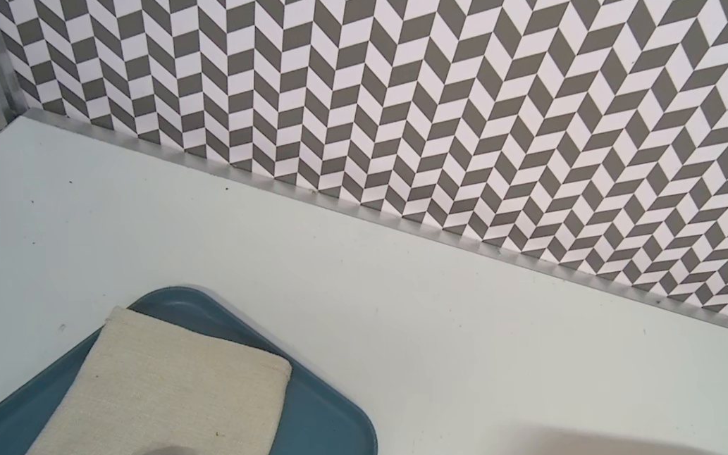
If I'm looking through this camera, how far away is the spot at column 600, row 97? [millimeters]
about 413 millimeters
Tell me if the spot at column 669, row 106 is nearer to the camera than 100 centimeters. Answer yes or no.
yes
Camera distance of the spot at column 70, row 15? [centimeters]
about 44.8 centimeters
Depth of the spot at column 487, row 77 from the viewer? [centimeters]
about 41.7 centimeters
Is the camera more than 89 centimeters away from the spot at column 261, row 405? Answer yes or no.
no
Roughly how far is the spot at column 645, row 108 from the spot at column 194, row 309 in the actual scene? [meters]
about 0.432 meters
